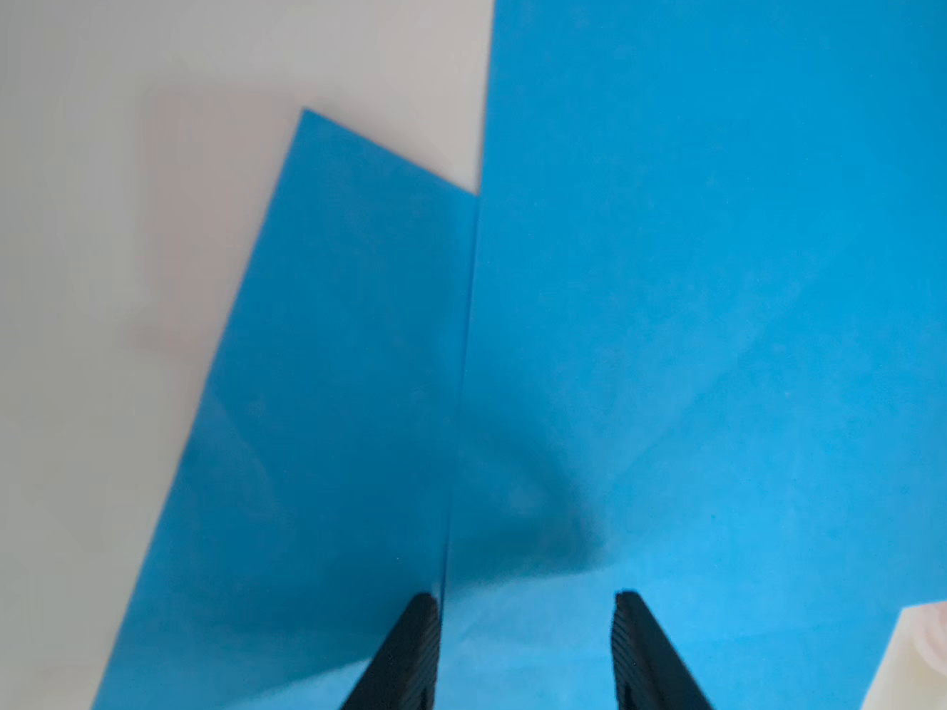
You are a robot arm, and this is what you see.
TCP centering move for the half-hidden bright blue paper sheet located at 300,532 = 41 mm to the left, 23 mm up.
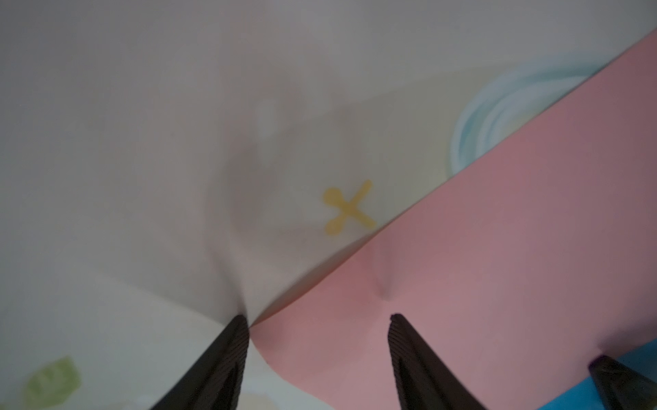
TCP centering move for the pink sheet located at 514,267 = 90 mm to the right, 12 mm up.
